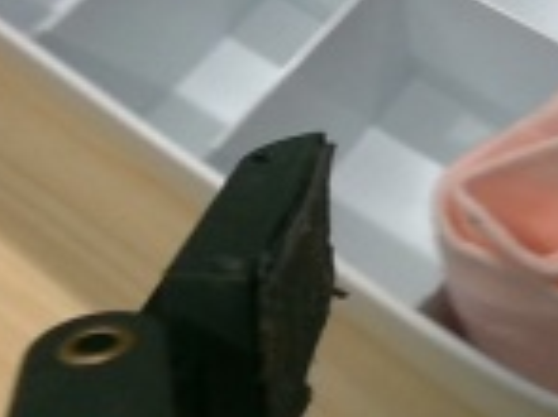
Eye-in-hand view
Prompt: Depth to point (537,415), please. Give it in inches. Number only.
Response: 5.7

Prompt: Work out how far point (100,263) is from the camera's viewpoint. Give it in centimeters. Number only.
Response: 25.6

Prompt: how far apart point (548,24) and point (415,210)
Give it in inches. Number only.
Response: 3.1

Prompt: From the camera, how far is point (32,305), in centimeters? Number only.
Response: 25.6

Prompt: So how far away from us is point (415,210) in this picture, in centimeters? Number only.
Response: 23.8

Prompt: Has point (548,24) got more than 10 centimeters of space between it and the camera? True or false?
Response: true

